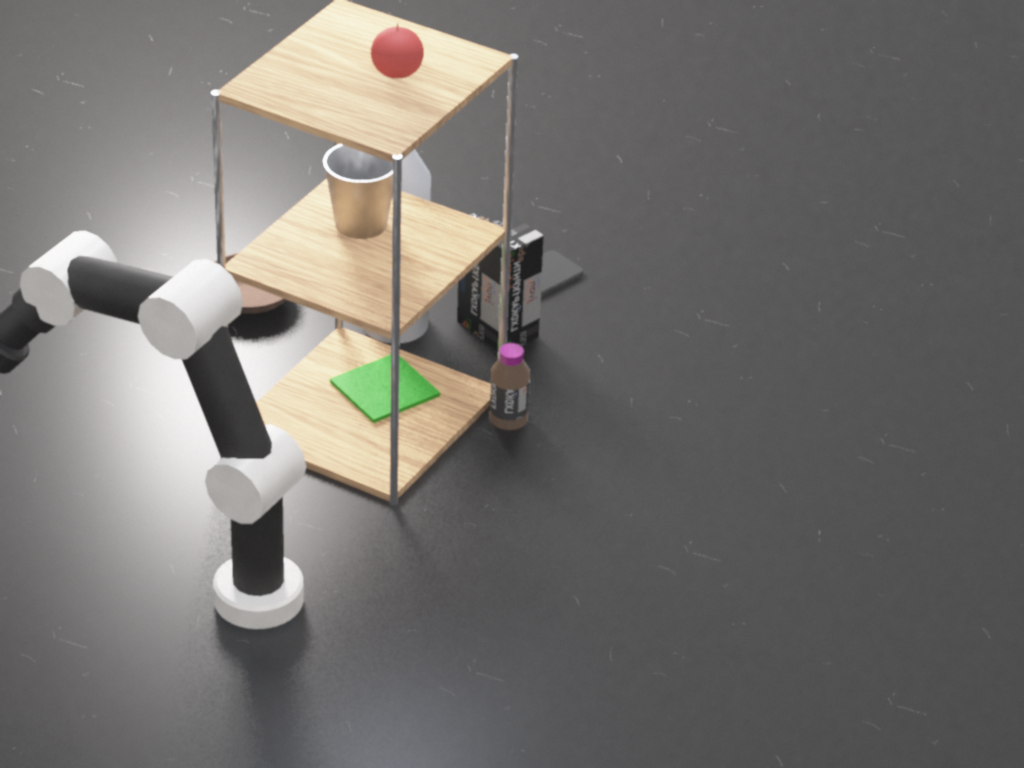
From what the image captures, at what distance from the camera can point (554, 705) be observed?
3391 mm

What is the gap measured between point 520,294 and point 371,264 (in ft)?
1.032

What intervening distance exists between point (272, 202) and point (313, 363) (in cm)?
39.4

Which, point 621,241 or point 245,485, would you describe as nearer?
point 245,485

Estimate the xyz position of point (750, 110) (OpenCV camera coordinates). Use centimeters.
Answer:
(35.2, -40.4, 441.9)

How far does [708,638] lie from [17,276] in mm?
1131

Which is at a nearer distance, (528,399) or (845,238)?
(528,399)

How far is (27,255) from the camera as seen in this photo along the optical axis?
4062 mm

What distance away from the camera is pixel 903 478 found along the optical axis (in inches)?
147.20

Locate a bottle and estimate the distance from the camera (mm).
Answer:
[509, 389], 3752 mm

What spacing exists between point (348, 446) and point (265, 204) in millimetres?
569

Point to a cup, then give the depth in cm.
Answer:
[359,191], 360.9 cm

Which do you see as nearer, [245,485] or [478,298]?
[245,485]

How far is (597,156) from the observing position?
14.126 ft

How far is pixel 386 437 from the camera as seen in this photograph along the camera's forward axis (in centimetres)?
375.4

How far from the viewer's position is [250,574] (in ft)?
11.322

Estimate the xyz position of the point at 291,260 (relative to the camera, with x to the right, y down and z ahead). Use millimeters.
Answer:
(-267, -150, 3624)

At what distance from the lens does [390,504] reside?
3665mm

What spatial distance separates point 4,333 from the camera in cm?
353.0
